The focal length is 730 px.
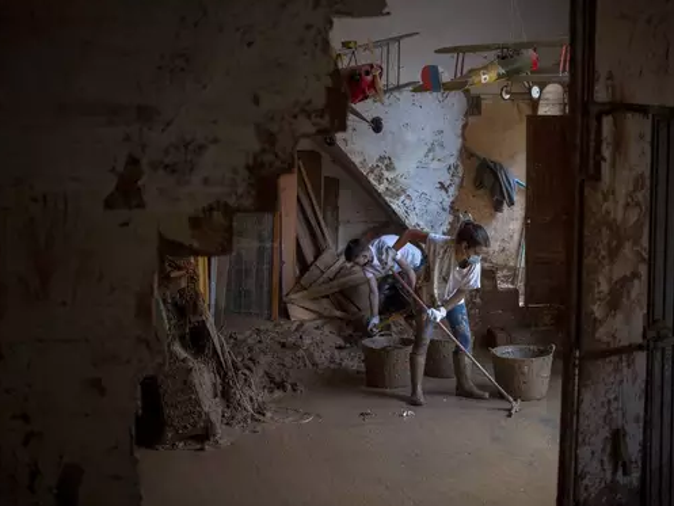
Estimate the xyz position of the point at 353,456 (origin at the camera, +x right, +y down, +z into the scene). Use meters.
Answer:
(0.12, 1.54, 5.54)

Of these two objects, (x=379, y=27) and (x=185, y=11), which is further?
(x=379, y=27)

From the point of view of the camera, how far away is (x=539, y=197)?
12.7 ft

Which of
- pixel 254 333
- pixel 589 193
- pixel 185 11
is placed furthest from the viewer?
pixel 254 333

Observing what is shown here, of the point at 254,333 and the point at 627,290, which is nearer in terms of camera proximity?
the point at 627,290

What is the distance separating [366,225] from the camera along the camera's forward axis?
10.2 metres

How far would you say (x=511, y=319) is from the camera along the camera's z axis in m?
8.59

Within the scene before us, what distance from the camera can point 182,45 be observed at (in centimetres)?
266

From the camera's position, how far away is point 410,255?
8.80 meters

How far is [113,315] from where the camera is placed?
8.88 ft

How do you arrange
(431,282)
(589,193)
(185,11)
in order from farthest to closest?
1. (431,282)
2. (589,193)
3. (185,11)

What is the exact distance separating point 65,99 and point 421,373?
4.75 m

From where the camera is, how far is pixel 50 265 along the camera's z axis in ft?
8.76

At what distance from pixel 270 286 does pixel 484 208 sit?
394 centimetres

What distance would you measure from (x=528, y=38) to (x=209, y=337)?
605 centimetres

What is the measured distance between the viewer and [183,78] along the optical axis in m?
2.67

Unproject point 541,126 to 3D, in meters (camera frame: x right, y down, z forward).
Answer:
(1.08, -0.66, 3.82)

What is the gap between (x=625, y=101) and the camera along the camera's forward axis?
3365 mm

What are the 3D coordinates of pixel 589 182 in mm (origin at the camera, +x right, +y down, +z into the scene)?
(1161, -325, 3336)

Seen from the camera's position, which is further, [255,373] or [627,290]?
[255,373]

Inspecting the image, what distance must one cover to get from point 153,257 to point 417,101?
7571mm

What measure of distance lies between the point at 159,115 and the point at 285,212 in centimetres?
687

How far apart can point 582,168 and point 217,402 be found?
12.7 feet
